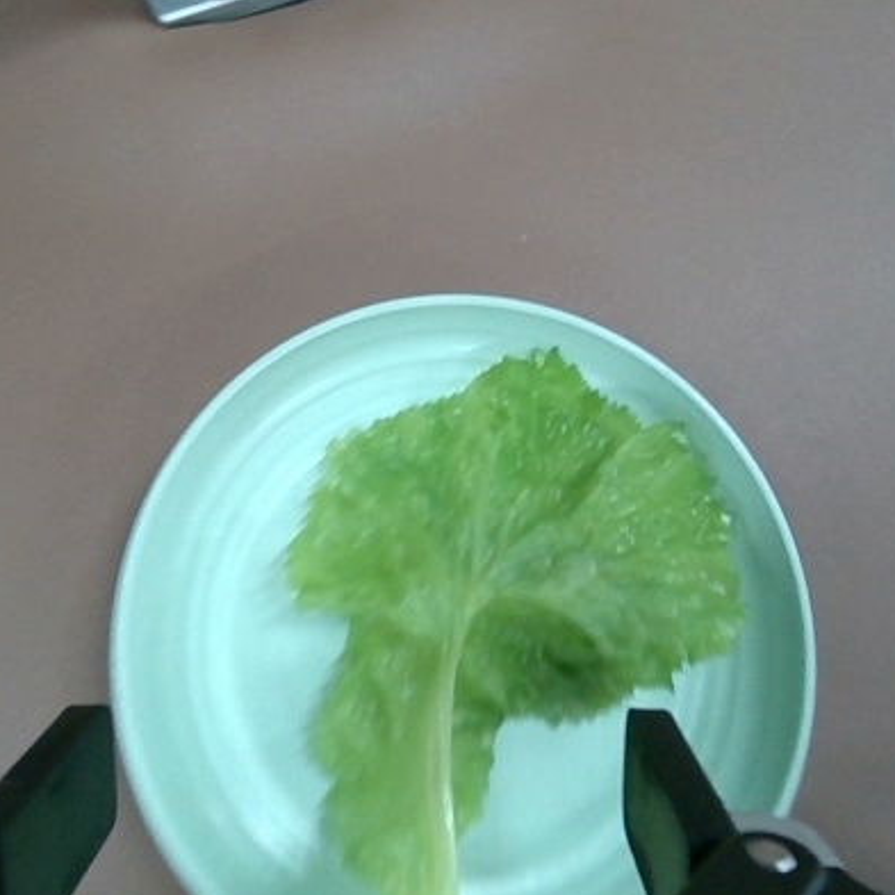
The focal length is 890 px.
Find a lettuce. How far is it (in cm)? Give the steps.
Pixel: (515, 543)
Opposite edges: (329, 773), (640, 421)
Size in pixels = √((640 - 329)² + (773 - 421)²) = 470 px
Actual size ≈ 14.0 cm
Distance from the camera = focal length · actual size / size in pixels = 890 · 14.0 / 470 = 26.5 cm
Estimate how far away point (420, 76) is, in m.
0.324
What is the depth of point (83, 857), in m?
0.138
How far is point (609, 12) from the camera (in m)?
0.345
